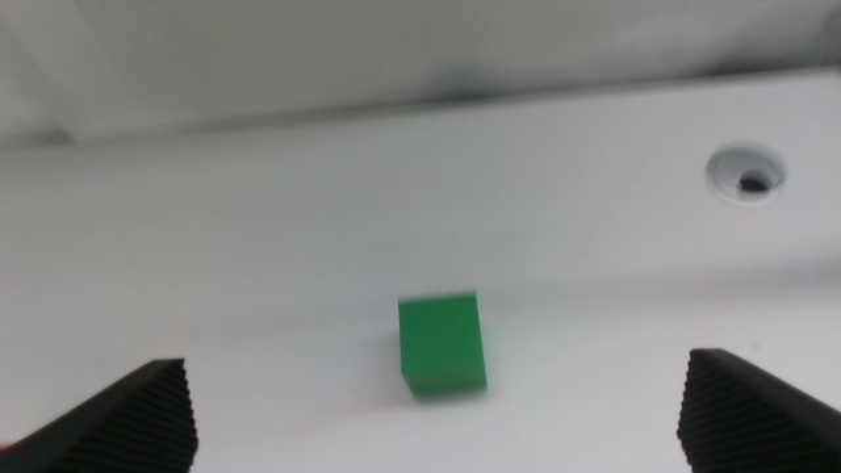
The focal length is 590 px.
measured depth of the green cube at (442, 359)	36 cm.
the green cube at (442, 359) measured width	5 cm.
